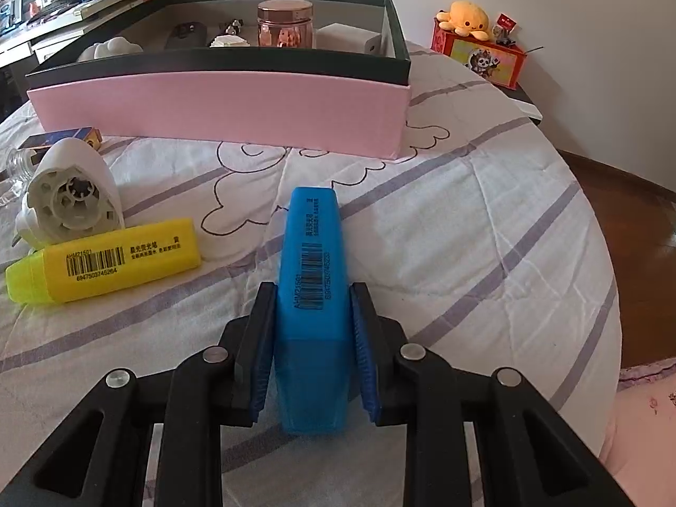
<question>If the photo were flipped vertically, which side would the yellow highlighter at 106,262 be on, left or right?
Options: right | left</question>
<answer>left</answer>
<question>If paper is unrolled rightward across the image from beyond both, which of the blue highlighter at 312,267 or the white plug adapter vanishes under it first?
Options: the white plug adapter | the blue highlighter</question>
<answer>the white plug adapter</answer>
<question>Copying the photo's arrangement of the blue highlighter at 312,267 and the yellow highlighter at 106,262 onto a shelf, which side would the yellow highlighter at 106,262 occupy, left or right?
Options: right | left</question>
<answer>left</answer>
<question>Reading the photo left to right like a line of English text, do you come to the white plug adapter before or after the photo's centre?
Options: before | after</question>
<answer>before</answer>
